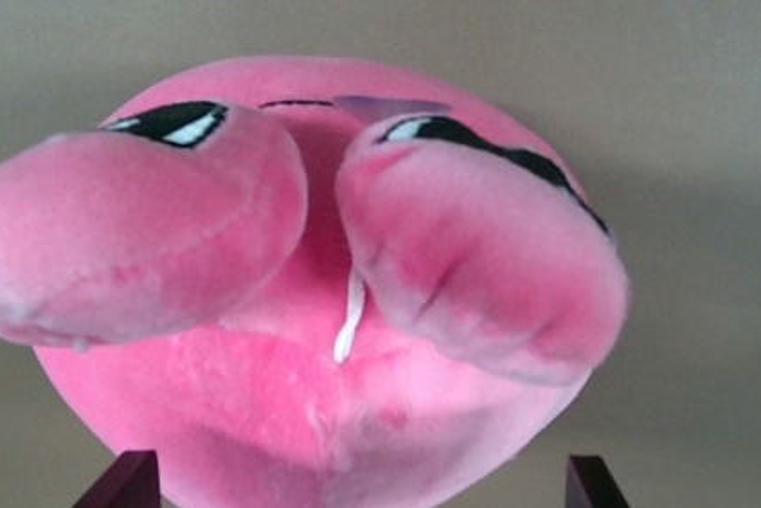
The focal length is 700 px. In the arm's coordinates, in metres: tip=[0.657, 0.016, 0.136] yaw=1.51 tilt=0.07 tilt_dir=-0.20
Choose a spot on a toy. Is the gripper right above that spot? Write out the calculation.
Toy: at (313, 280)
Where the gripper would land: (370, 472)
Offset right in the picture ≈ -0.010 m
Offset up in the picture ≈ 0.049 m
Picture right, in the arm's axes = (cos(yaw), sin(yaw)) = (cos(1.51), sin(1.51)) = (0.061, 0.998)
Picture up, in the arm's axes = (-sin(yaw), cos(yaw)) = (-0.998, 0.061)
Move = offset right · picture right + offset up · picture up = -0.010 · (0.061, 0.998) + 0.049 · (-0.998, 0.061) = (-0.050, -0.007) m
Target = tip + move = (0.657, 0.016) + (-0.050, -0.007) = (0.607, 0.009) m
Distance to move = √((-0.050)² + (-0.007)²) = 0.050 m
Lined up (within 0.02 m)? 0.050 ≥ 0.02, so no
